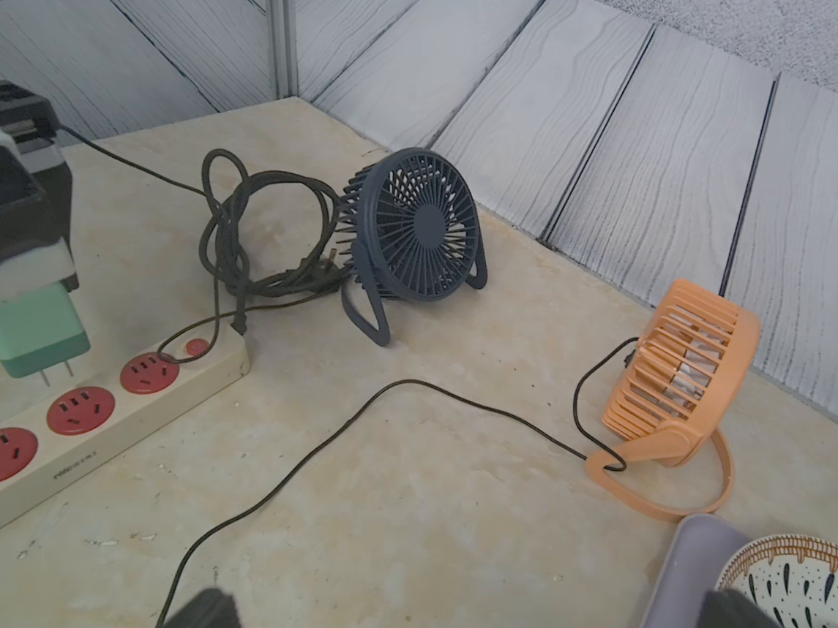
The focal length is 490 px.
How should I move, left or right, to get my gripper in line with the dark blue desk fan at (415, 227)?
My answer: left.
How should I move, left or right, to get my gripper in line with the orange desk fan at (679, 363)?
My answer: right.
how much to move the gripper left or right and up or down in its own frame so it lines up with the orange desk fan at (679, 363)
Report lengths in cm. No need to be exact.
Aligning the claw with the orange desk fan at (679, 363) in the gripper's own frame takes 14 cm to the right and 9 cm down.
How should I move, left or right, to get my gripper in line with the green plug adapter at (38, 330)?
My answer: left.
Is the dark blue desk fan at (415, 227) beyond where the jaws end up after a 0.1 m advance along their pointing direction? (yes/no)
Yes.
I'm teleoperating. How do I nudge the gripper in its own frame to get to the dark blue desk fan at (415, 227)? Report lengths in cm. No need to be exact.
Move 5 cm to the left, 4 cm down and 35 cm forward.
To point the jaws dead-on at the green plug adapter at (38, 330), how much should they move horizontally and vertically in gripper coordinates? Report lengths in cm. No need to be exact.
To center the green plug adapter at (38, 330) on the tool axis, the gripper moves 25 cm to the left and 5 cm down.
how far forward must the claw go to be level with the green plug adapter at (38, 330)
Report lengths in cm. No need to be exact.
19 cm or so.
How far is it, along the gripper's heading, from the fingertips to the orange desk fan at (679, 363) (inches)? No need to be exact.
I'd say 9 in.
